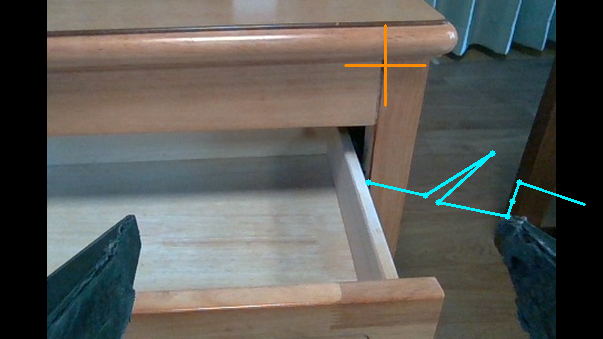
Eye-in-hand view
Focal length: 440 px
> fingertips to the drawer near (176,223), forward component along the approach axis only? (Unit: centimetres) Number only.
25.3
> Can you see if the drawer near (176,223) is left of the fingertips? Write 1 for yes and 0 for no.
1
